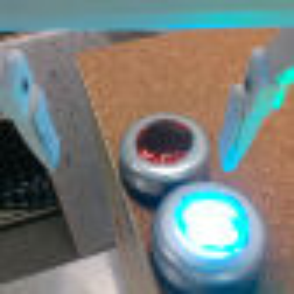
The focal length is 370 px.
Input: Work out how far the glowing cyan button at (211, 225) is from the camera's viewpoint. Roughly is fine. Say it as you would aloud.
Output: Twenty-one centimetres
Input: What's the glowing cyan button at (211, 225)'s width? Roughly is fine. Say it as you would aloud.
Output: Four centimetres
